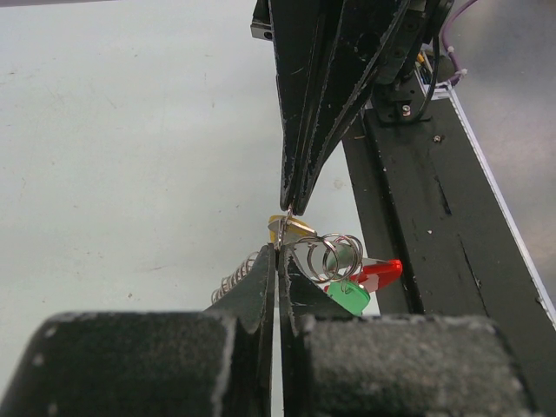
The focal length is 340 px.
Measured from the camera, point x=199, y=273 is 35.0 cm away.
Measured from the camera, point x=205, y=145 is 42.7 cm away.
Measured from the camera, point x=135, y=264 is 35.5 cm away.
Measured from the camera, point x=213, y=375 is 3.1 cm away.
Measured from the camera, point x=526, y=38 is 51.6 cm away.
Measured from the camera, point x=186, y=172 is 40.9 cm away.
